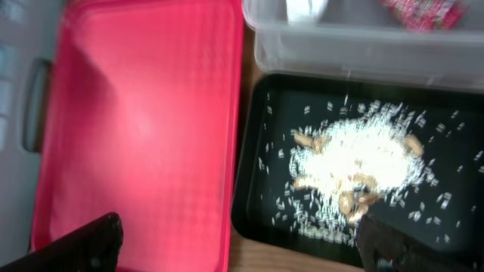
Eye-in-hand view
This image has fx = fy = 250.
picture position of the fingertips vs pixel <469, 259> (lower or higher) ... higher
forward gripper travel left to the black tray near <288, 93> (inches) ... 8.8
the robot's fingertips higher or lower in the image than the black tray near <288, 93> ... lower
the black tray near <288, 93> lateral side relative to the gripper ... right
